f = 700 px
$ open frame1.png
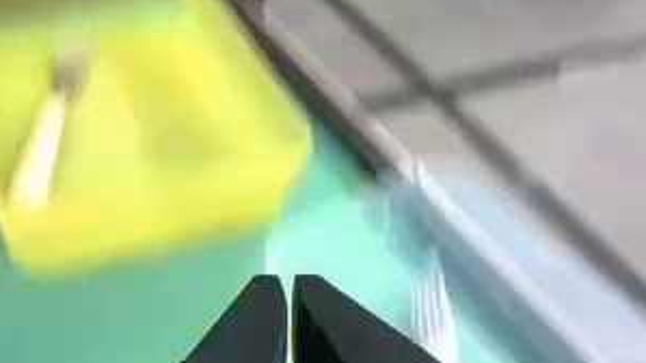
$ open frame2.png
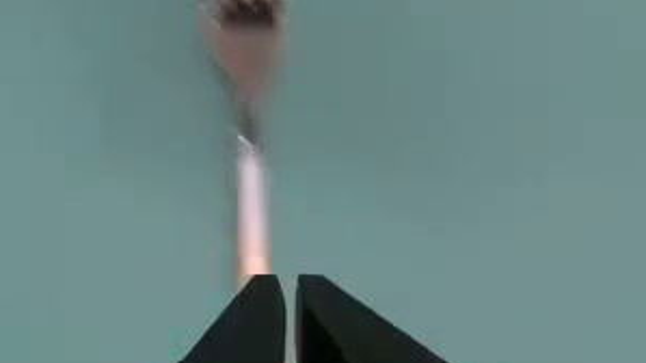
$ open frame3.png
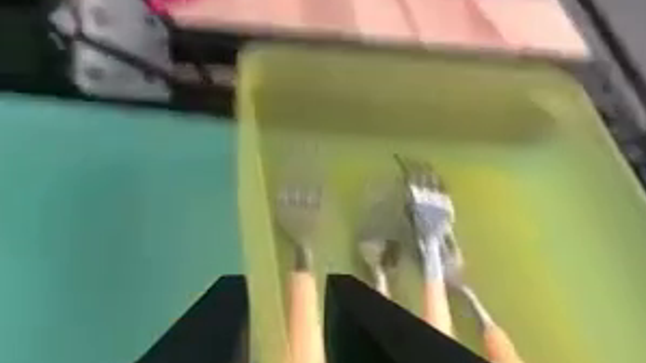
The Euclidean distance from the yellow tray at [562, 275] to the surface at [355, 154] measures 0.13 metres.
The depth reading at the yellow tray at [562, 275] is 0.37 metres.
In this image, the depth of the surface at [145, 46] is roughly 0.40 metres.
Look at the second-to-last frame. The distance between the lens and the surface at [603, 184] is 0.21 metres.
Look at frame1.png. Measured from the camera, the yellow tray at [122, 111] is 0.50 metres away.
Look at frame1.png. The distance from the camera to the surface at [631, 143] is 2.12 metres.
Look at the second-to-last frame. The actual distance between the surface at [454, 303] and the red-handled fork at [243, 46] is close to 0.10 metres.
